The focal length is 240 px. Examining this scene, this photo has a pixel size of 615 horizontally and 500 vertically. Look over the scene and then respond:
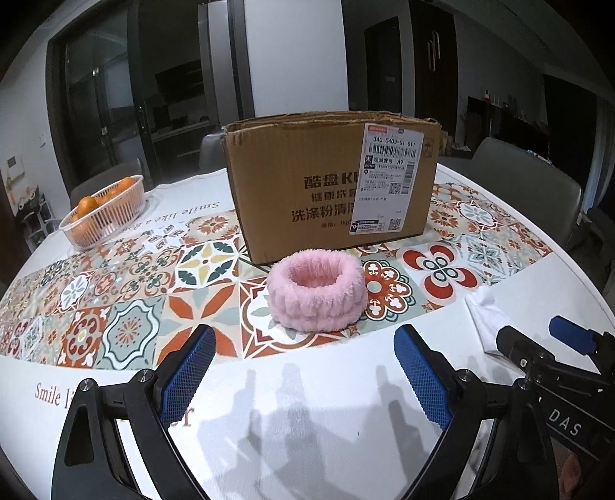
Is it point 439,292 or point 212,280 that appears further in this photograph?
point 212,280

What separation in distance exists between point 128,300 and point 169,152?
3.373 m

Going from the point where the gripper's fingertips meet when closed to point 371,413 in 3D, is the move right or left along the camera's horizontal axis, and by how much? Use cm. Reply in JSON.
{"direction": "right", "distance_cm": 4.7}

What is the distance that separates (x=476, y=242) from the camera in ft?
0.908

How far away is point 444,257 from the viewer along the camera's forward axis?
0.259 meters

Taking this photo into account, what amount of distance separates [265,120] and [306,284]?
0.792 ft

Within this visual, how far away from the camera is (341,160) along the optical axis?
20.7cm

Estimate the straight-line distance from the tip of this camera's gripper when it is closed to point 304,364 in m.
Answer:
0.063

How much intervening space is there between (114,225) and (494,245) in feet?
2.294

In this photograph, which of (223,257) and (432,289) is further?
(223,257)

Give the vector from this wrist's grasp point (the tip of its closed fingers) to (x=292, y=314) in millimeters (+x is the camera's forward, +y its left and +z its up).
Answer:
(47, 9, -6)

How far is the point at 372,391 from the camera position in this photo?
15.0 cm

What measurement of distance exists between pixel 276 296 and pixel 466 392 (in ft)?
0.469

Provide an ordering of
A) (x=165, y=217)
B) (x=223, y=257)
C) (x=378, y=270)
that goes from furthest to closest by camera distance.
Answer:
(x=165, y=217), (x=223, y=257), (x=378, y=270)

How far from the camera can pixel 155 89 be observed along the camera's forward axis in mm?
2230

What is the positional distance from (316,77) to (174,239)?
1.332 metres

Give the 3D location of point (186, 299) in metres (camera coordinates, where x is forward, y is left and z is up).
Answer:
(0.234, 0.128, -0.042)

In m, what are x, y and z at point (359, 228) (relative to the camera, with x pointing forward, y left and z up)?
(0.263, -0.063, 0.038)

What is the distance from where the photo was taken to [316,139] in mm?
190

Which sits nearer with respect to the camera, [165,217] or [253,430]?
[253,430]

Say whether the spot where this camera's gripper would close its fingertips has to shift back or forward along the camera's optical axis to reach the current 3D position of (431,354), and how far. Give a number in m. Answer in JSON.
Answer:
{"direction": "back", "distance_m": 0.050}

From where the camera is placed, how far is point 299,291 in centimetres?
16.9

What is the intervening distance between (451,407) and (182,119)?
153.77 inches

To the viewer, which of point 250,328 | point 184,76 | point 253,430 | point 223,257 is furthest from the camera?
point 184,76

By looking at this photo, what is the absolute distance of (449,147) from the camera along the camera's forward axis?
77.39 inches

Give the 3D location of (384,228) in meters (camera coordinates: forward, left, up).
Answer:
(0.271, -0.096, 0.040)

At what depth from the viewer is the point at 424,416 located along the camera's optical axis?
4.97 inches
